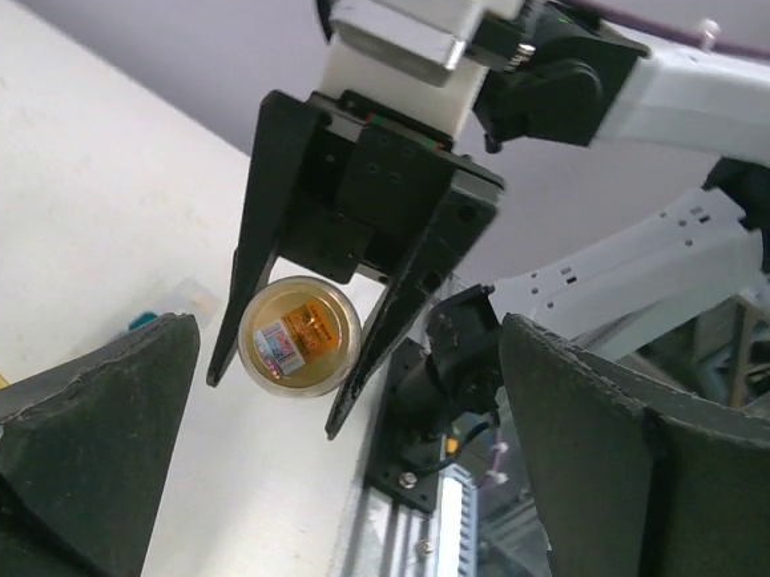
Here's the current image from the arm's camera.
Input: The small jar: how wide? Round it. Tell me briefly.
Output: Close to 4 cm.
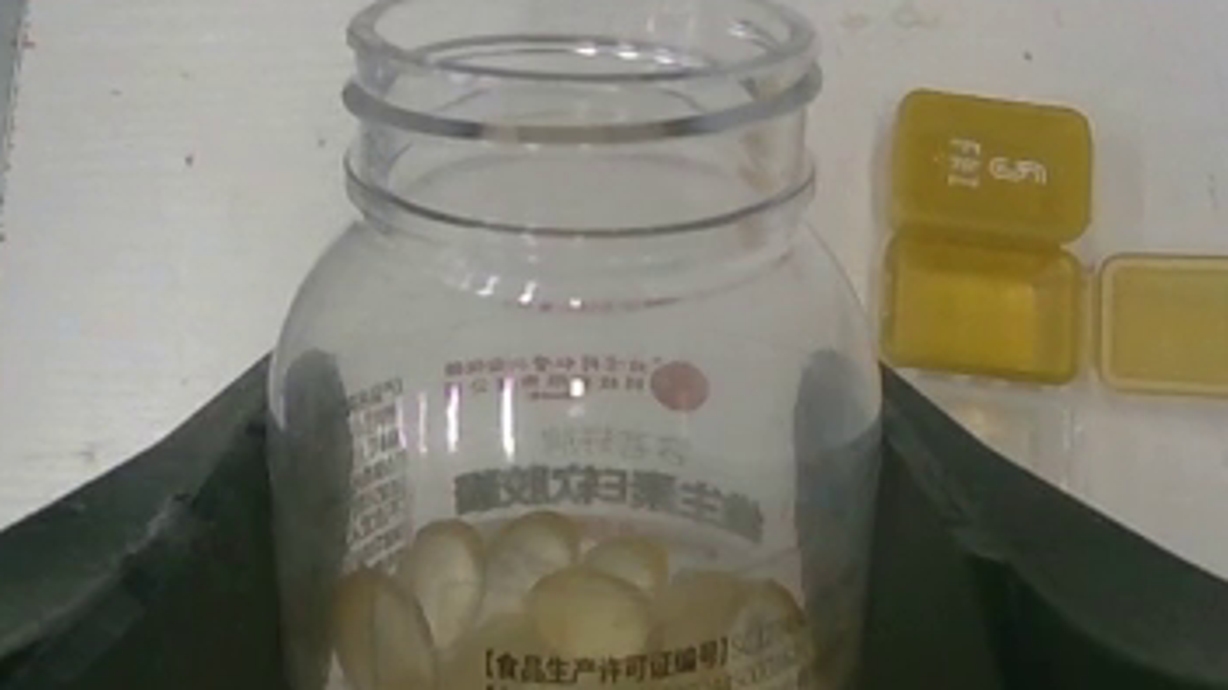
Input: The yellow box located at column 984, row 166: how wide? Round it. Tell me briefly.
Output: Close to 3 cm.
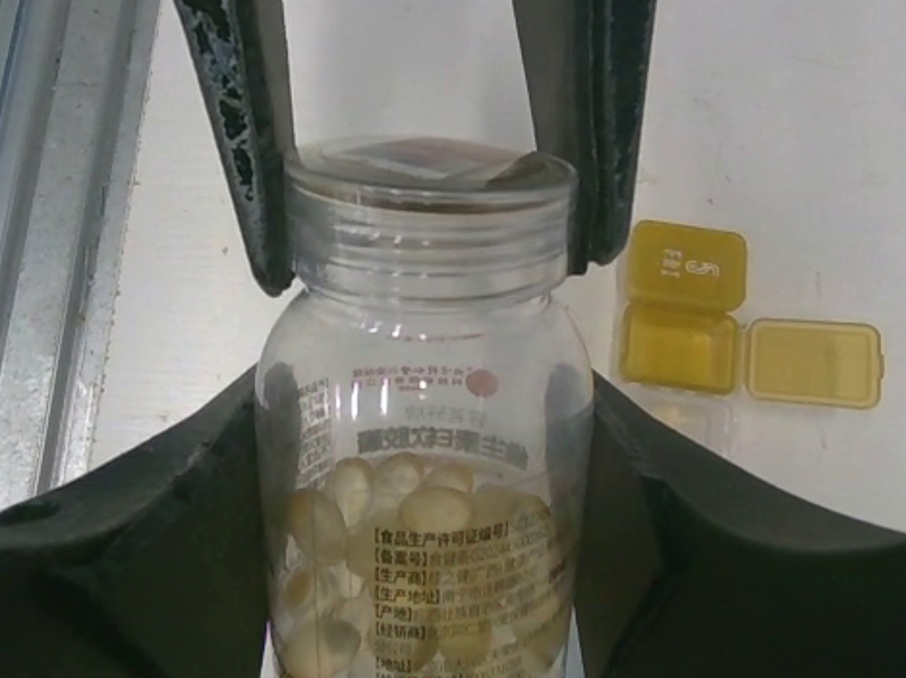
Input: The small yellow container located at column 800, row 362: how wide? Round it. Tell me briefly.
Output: Close to 3 cm.
